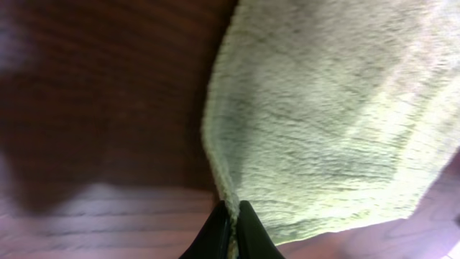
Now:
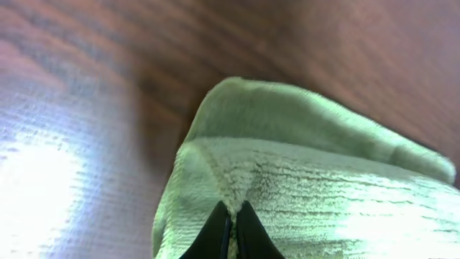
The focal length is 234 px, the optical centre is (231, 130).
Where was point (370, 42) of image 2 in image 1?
out of view
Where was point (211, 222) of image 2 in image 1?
on the gripper
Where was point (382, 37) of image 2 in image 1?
out of view
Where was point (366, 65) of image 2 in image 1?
out of view
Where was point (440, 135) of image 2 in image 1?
out of view
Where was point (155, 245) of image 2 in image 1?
out of view
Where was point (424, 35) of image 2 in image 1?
out of view
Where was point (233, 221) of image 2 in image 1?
on the gripper
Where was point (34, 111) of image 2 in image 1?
out of view
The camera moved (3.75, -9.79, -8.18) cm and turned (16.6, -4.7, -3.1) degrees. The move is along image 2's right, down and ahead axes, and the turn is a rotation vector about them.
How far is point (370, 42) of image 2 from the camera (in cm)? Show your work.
Same point in image 1: out of view, so can't triangulate
Depth by eye ~ 18.1 cm
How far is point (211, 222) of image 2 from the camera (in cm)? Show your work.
Same point in image 1: it moves with the camera, so can't triangulate
Depth by eye ~ 7.2 cm
